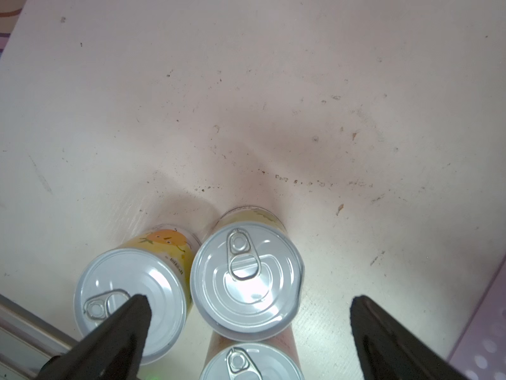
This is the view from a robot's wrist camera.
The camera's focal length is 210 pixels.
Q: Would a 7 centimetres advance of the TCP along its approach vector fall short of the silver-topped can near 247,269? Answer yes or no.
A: no
